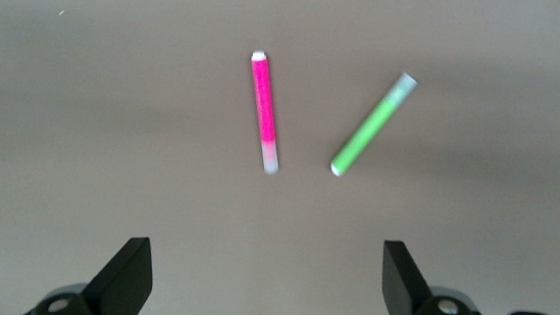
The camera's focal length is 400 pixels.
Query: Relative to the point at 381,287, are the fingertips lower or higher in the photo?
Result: higher
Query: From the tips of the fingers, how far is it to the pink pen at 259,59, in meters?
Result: 0.264 m
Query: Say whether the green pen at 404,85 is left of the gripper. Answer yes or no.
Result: no
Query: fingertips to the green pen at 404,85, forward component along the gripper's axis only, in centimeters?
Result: 24.8 cm
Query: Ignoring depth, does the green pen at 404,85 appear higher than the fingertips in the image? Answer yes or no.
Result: yes
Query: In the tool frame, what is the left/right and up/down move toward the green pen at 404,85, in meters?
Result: 0.123 m right, 0.053 m up
